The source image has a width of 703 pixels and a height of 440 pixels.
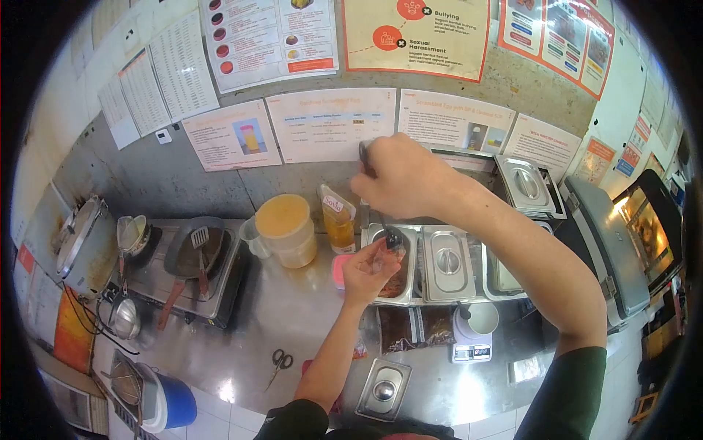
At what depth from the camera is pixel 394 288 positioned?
0.474 meters

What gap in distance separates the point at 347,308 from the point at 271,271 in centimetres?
57.5

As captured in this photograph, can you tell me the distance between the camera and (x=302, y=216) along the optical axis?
613 millimetres

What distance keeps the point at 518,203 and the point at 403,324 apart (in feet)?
1.450

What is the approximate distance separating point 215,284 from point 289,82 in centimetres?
58.9

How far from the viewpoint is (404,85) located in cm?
40.0

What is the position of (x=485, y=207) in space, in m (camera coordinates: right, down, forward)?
(0.105, -0.019, 0.159)

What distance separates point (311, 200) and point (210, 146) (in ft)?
1.199

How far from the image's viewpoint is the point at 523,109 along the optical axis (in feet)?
1.228

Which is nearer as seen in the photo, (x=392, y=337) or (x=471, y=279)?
(x=471, y=279)

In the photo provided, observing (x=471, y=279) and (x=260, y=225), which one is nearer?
(x=471, y=279)

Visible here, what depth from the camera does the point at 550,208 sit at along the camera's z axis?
0.419 m

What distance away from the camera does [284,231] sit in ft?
1.933

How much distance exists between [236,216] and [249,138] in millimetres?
350

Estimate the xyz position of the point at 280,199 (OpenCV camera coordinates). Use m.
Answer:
(-0.221, -0.095, 0.634)

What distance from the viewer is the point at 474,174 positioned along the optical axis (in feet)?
1.889

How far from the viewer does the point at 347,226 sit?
27.52 inches

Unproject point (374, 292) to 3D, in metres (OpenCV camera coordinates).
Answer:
(0.029, 0.096, 0.347)

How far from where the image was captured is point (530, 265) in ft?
0.482

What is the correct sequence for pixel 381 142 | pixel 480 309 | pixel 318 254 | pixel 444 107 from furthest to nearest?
1. pixel 318 254
2. pixel 480 309
3. pixel 444 107
4. pixel 381 142

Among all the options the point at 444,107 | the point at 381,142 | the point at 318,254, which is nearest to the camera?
the point at 381,142

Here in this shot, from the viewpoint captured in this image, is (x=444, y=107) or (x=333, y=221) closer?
(x=444, y=107)

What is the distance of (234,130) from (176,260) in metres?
0.471
